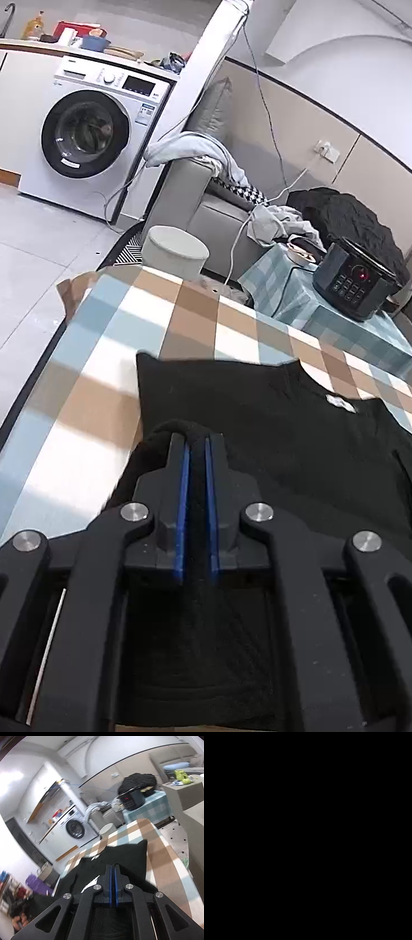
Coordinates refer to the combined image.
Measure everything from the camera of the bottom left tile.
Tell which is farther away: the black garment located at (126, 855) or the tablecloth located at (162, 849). the black garment
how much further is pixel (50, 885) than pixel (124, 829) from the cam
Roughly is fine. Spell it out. ninety-three centimetres
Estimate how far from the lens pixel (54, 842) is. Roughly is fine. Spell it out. two hundred eighty centimetres
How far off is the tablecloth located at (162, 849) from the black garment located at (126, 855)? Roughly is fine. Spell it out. fourteen centimetres
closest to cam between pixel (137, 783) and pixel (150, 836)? pixel (150, 836)
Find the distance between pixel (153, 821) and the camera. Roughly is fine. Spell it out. one hundred five centimetres
